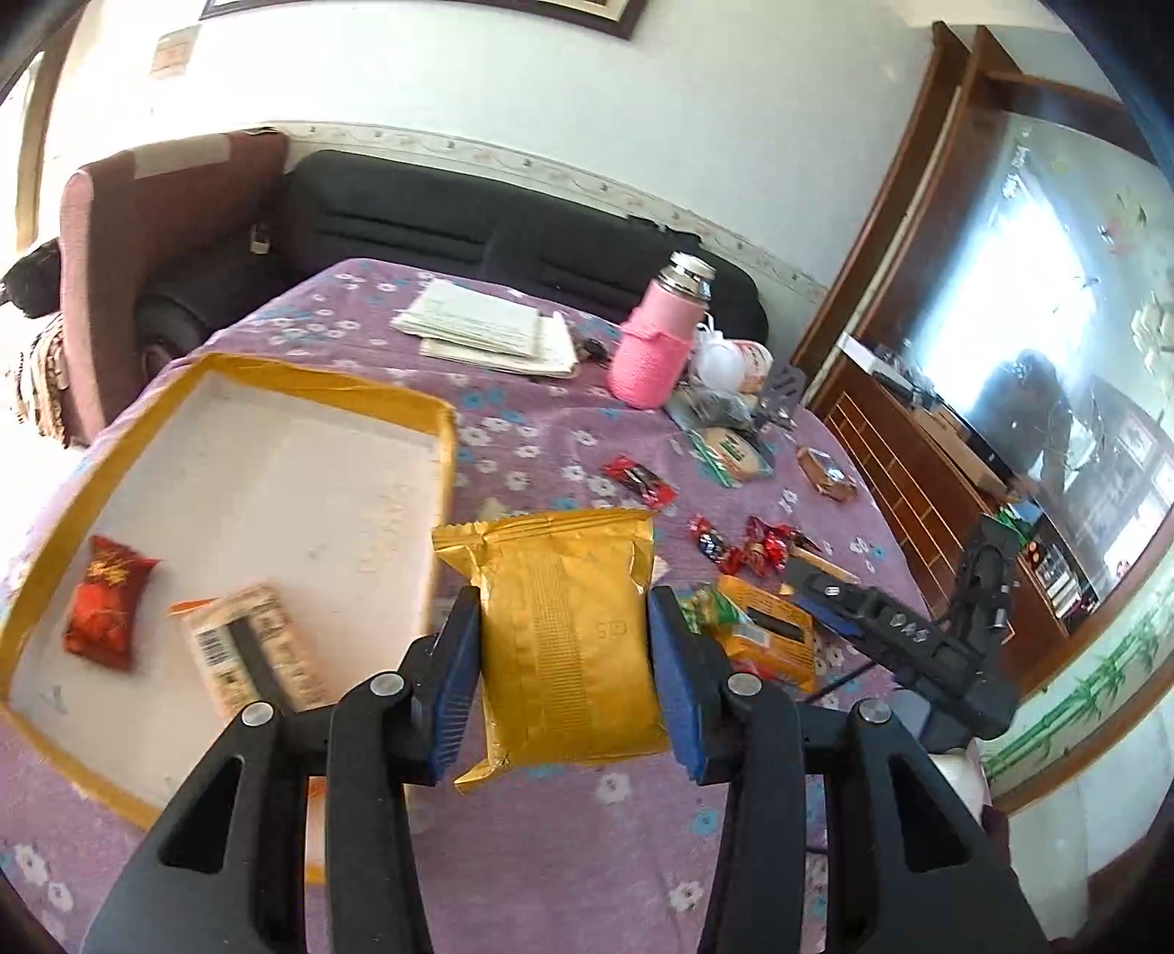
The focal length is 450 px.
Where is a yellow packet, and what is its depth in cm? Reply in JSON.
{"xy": [569, 690], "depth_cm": 10.0}
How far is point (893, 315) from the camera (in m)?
1.186
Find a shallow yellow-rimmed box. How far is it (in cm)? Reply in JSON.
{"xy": [307, 481], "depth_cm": 27.6}
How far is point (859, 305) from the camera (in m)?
1.364
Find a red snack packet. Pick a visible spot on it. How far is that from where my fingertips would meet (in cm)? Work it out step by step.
Where the fingertips would meet: at (564, 600), depth ≈ 13.1 cm
Red snack packet: at (633, 475), depth ≈ 39.5 cm
Forward = object depth − fingertip depth = 39.5 − 13.1 = 26.4 cm
Right of the fingertips ≈ 6.0 cm
Down from the fingertips ≈ -4.1 cm
Straight-line distance = √(forward² + right² + down²) = √(26.4² + 6.0² + (-4.1)²) = 27.4 cm
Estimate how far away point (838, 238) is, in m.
1.492
